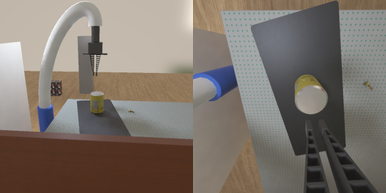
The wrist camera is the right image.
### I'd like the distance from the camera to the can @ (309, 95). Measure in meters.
That's 0.22 m.

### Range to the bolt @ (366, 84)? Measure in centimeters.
Close to 30 cm.

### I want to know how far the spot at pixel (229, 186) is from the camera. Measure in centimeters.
About 190 cm from the camera.

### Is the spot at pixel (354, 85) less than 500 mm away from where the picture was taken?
Yes.

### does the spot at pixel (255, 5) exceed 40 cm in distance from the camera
Yes.

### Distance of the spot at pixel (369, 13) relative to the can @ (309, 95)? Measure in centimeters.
I get 25 cm.

